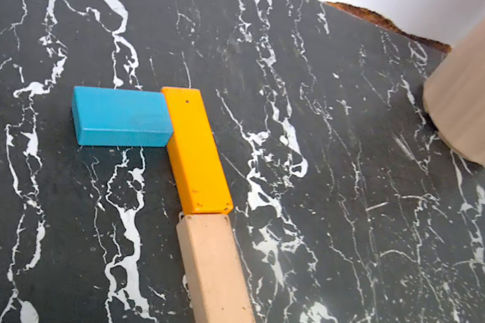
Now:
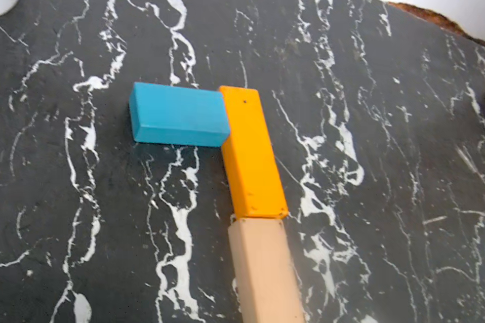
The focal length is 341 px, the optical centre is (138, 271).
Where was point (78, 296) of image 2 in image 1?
[24, 304]
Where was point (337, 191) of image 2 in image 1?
[283, 184]
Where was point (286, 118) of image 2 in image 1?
[231, 115]
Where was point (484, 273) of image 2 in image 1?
[424, 254]
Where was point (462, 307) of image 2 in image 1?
[405, 287]
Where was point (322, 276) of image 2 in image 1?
[271, 266]
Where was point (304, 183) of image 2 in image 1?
[250, 177]
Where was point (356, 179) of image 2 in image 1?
[300, 172]
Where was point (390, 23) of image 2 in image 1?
[327, 21]
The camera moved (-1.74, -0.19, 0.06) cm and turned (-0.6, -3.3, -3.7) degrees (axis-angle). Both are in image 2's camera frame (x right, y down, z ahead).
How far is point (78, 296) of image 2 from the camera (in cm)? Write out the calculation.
Same point in image 1: (24, 304)
Lens distortion: small
Without the rotation = (24, 304) rotated by (0.6, 3.3, 3.7) degrees = (44, 293)
Shift in x = 44 − 78 = -34 px
Pixels from centre = 44 − 138 = -94 px
Depth = (focal length × move right − pixels from centre × move ahead) / shift = (341 × (-1.74) − (-94) × 0.06) / (-34) = (-593.34 − (-5.64)) / (-34) = -587.7 / (-34) = 17.3 cm
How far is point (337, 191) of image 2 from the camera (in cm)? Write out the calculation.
Same point in image 1: (283, 184)
Lens distortion: small, but non-square pixels can throw off triangulation
Estimated depth ≈ 24.3 cm
